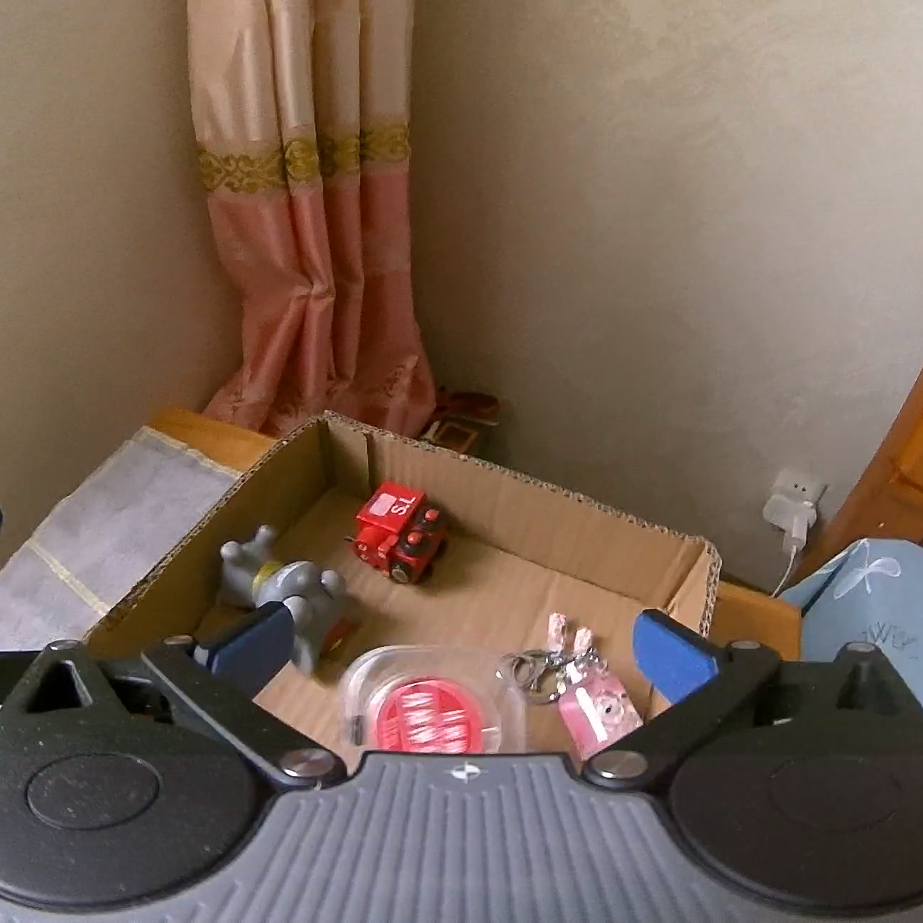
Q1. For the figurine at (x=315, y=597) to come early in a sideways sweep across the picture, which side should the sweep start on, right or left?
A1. left

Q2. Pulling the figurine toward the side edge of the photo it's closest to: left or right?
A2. left

